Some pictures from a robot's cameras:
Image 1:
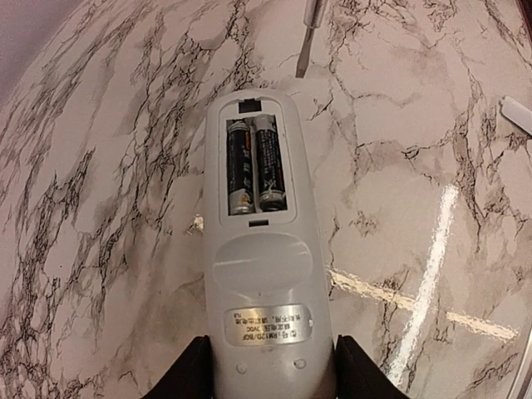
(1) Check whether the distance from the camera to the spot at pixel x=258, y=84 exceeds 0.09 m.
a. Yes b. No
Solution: a
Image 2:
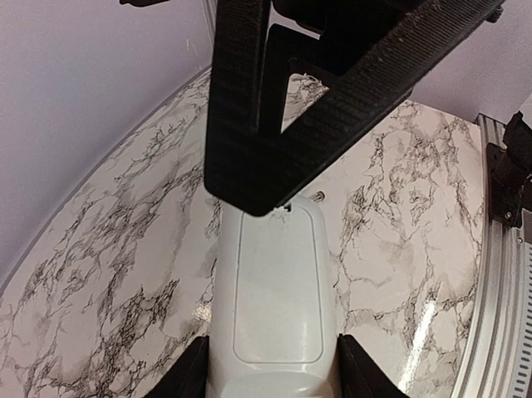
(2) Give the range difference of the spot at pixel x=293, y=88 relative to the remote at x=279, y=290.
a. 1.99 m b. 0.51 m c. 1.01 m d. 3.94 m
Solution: b
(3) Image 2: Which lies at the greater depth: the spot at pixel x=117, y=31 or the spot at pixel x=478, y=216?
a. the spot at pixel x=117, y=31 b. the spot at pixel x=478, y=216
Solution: a
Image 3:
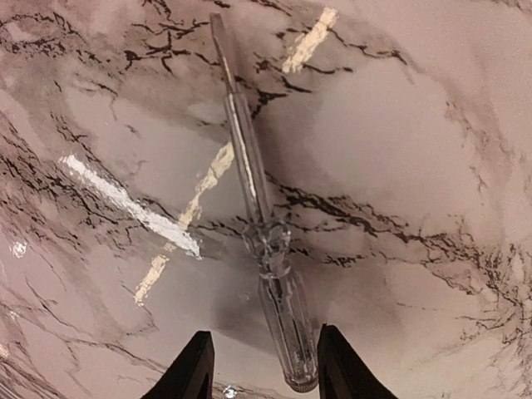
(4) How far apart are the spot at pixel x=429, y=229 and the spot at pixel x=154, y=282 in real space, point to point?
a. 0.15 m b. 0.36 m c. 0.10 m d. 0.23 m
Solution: c
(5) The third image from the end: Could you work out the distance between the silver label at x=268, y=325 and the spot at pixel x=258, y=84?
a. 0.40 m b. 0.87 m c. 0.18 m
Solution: c
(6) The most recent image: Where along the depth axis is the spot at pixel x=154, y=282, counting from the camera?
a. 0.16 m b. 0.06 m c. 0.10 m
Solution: c
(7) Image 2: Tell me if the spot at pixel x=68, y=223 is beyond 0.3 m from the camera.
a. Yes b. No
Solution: a
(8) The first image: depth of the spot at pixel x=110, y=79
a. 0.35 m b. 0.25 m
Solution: b
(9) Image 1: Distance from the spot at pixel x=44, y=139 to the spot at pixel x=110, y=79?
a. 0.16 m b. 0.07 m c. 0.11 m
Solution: c
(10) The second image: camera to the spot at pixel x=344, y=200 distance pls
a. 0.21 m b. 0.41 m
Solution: b
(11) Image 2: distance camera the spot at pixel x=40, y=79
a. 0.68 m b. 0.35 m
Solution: b
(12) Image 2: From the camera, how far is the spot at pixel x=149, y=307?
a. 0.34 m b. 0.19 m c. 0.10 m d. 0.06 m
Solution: a
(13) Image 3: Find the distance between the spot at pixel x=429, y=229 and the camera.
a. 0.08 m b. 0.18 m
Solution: a
